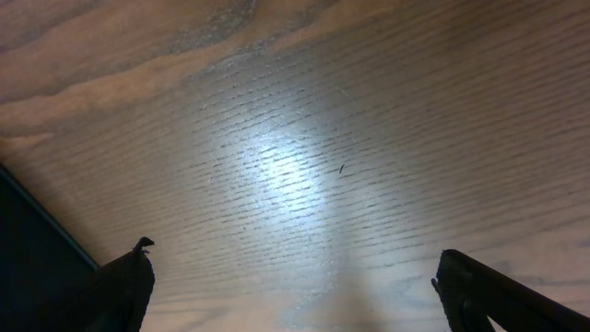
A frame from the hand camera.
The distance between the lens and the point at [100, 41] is 0.15 metres.
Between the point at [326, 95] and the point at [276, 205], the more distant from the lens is the point at [276, 205].
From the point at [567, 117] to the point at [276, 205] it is 0.16 metres.
